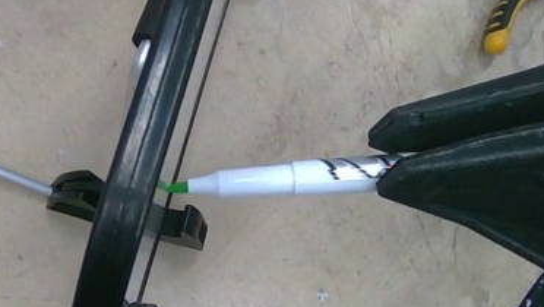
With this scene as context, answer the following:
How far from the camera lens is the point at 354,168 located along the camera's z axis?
0.573 ft

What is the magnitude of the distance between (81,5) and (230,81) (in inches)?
3.34

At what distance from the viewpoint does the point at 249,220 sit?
320mm

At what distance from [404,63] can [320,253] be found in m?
0.13

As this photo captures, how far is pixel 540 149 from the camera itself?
16.3cm

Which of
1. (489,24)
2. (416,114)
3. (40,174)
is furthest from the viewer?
(489,24)

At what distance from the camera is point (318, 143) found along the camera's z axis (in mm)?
352

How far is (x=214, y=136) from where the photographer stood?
0.32m

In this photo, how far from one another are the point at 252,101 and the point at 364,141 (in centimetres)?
7.2

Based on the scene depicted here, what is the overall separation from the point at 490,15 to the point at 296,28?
147 mm

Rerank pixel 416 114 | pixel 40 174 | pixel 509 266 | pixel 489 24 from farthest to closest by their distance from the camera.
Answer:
1. pixel 489 24
2. pixel 509 266
3. pixel 40 174
4. pixel 416 114

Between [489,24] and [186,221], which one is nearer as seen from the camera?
[186,221]

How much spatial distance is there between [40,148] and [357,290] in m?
0.18

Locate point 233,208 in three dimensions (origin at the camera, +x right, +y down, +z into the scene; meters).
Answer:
(-0.020, 0.028, 0.317)

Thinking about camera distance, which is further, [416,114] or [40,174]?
[40,174]

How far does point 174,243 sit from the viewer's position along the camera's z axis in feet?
0.93

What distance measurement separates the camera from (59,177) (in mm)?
271

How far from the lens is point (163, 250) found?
293 millimetres

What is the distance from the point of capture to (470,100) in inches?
6.99

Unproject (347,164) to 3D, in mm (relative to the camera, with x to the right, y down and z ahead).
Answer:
(19, 3, 176)

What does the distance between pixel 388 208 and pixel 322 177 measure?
19.9 centimetres

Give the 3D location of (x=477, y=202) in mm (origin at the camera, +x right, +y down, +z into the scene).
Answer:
(52, 13, 176)
